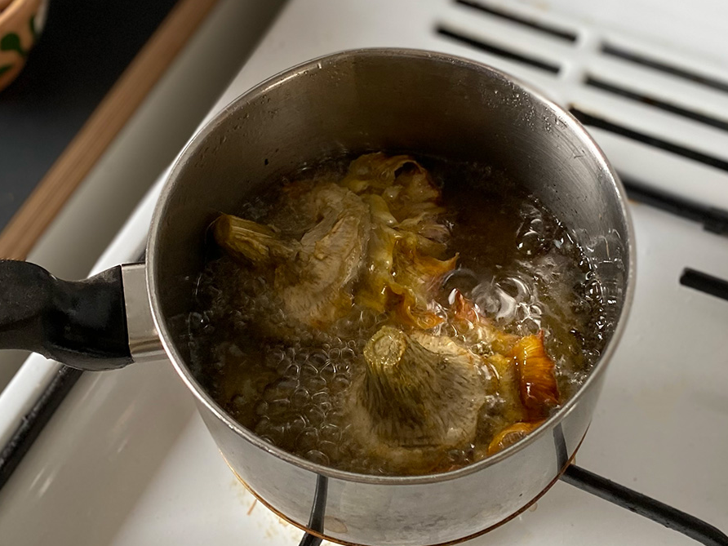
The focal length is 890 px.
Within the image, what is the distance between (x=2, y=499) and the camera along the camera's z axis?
0.47 metres

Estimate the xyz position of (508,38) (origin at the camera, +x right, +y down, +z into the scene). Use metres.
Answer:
(0.10, -0.16, 0.60)

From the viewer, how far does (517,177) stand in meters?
0.49

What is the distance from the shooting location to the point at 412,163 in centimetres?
50

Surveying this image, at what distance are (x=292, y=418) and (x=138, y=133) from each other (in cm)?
30

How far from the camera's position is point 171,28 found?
2.08ft

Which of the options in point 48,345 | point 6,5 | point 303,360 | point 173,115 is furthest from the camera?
point 173,115

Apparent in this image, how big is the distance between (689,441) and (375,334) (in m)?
0.19

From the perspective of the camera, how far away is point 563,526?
46cm

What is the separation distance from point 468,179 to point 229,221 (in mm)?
142

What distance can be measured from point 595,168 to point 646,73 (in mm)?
203

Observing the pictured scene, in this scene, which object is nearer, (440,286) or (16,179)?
(440,286)

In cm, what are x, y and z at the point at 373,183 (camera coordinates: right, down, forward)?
(1, -5, 49)

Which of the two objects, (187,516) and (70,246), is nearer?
(187,516)

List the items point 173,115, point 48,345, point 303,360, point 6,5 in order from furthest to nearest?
point 173,115, point 6,5, point 303,360, point 48,345

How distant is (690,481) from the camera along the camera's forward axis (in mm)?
471

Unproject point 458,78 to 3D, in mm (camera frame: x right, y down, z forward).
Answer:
(47, -98, 448)

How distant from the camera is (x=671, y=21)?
58 centimetres

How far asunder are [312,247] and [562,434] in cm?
15

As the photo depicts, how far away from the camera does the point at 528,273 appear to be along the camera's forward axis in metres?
0.47

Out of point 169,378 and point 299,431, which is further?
point 169,378

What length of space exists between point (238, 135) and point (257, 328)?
0.10 metres

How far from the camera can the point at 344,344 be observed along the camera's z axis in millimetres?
444
